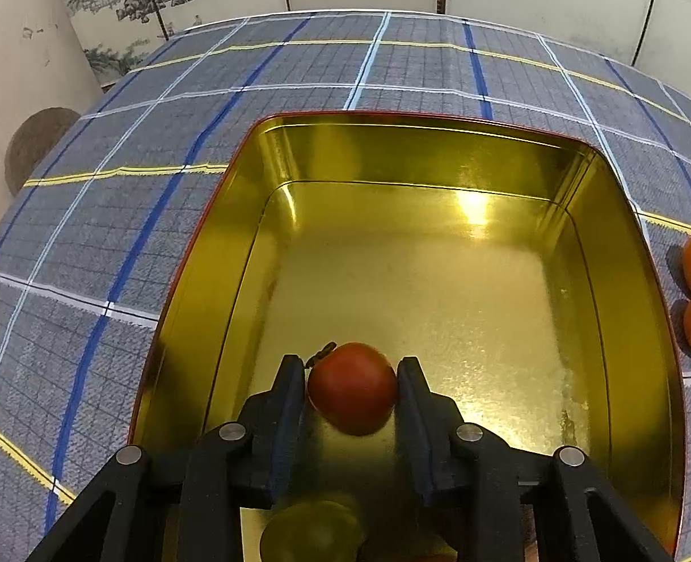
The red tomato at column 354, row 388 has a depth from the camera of 4.3 inches.
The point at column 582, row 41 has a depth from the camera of 20.5 inches.
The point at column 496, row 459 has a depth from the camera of 2.5 inches.
